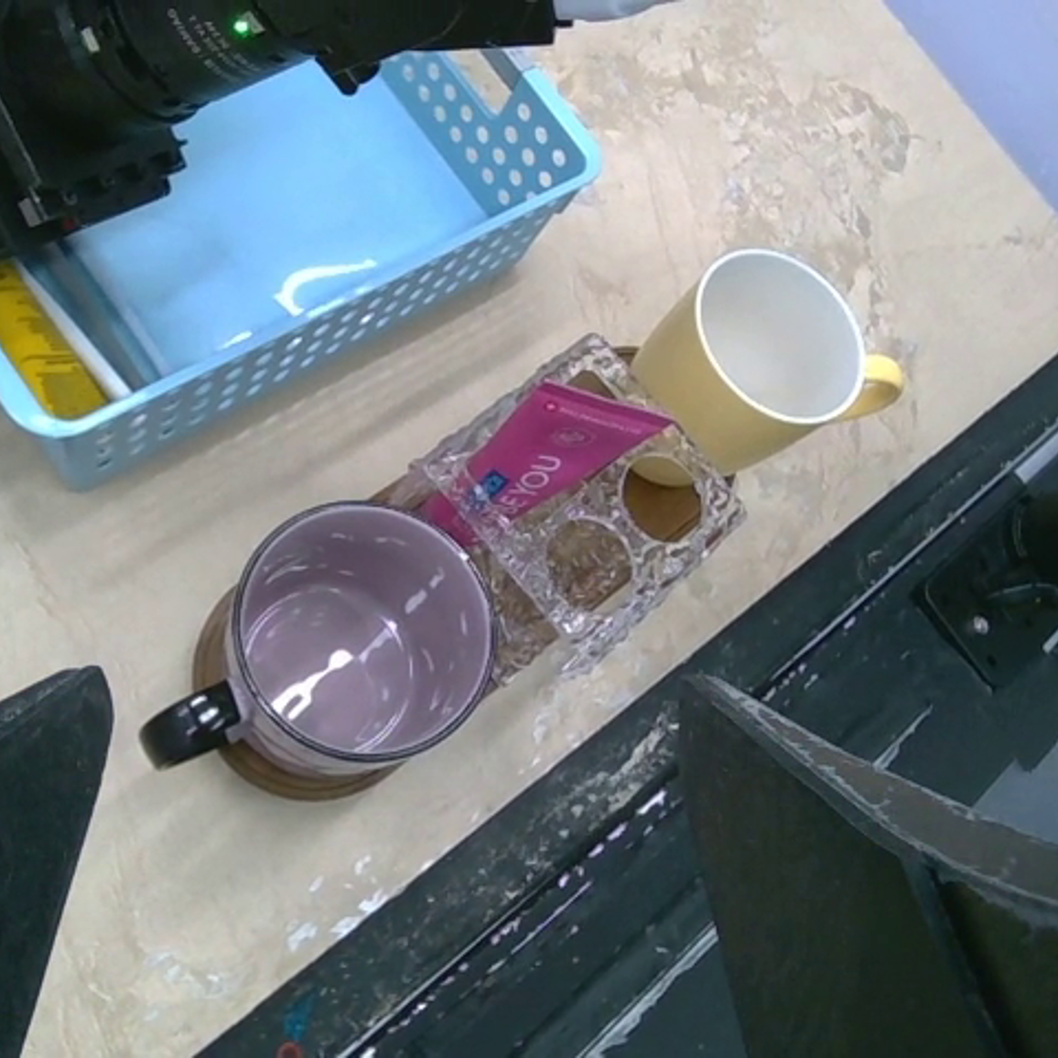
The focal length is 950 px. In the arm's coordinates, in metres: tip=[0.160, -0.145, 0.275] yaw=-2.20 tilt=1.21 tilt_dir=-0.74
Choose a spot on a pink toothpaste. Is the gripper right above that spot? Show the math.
Pink toothpaste: at (571, 430)
Where the gripper would land: (237, 814)
Offset right in the picture ≈ 0.084 m
Offset up in the picture ≈ 0.108 m
Picture right, in the arm's axes = (cos(yaw), sin(yaw)) = (cos(-2.20), sin(-2.20)) = (-0.589, -0.808)
Picture up, in the arm's axes = (-sin(yaw), cos(yaw)) = (0.808, -0.589)
Move = offset right × picture right + offset up × picture up = 0.084 × (-0.589, -0.808) + 0.108 × (0.808, -0.589) = (0.038, -0.131) m
Goal = tip + move = (0.160, -0.145) + (0.038, -0.131) = (0.198, -0.276) m
Distance to move = √(0.038² + (-0.131)²) = 0.136 m
Lined up (within 0.02 m)? 0.136 ≥ 0.02, so no
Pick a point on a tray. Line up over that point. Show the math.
Tray: at (358, 203)
Where the gripper would land: (237, 814)
Offset right in the picture ≈ 0.039 m
Offset up in the picture ≈ 0.312 m
Picture right, in the arm's axes = (cos(yaw), sin(yaw)) = (cos(-2.20), sin(-2.20)) = (-0.589, -0.808)
Picture up, in the arm's axes = (-sin(yaw), cos(yaw)) = (0.808, -0.589)
Move = offset right × picture right + offset up × picture up = 0.039 × (-0.589, -0.808) + 0.312 × (0.808, -0.589) = (0.229, -0.215) m
Goal = tip + move = (0.160, -0.145) + (0.229, -0.215) = (0.389, -0.360) m
Distance to move = √(0.229² + (-0.215)²) = 0.314 m
Lined up before the move (within 0.02 m)? 0.314 ≥ 0.02, so no
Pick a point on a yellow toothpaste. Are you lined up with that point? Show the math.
Yellow toothpaste: at (18, 325)
Where the gripper would land: (237, 814)
Offset right in the picture ≈ -0.110 m
Offset up in the picture ≈ 0.195 m
Picture right, in the arm's axes = (cos(yaw), sin(yaw)) = (cos(-2.20), sin(-2.20)) = (-0.589, -0.808)
Picture up, in the arm's axes = (-sin(yaw), cos(yaw)) = (0.808, -0.589)
Move = offset right × picture right + offset up × picture up = -0.110 × (-0.589, -0.808) + 0.195 × (0.808, -0.589) = (0.222, -0.026) m
Goal = tip + move = (0.160, -0.145) + (0.222, -0.026) = (0.382, -0.171) m
Distance to move = √(0.222² + (-0.026)²) = 0.224 m
Lined up (within 0.02 m)? 0.224 ≥ 0.02, so no
